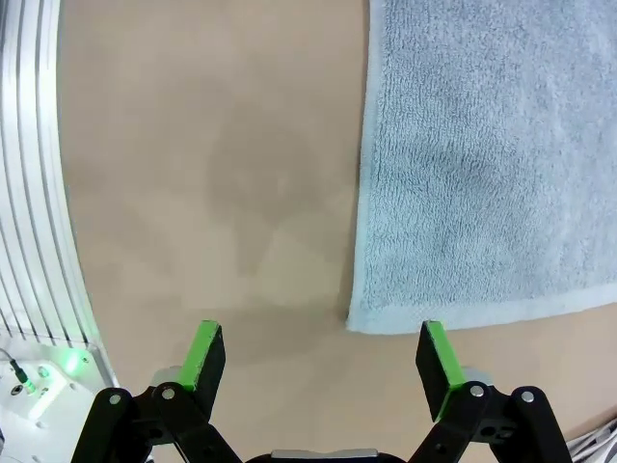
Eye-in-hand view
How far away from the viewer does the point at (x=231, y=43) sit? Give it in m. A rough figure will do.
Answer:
0.13 m
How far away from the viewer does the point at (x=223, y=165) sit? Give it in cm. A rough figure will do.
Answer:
15 cm
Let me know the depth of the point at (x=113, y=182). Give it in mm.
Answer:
149 mm
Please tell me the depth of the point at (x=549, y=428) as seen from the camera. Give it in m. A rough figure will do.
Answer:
0.07 m
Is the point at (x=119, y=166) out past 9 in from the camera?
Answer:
Nope
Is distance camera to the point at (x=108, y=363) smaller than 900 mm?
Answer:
Yep
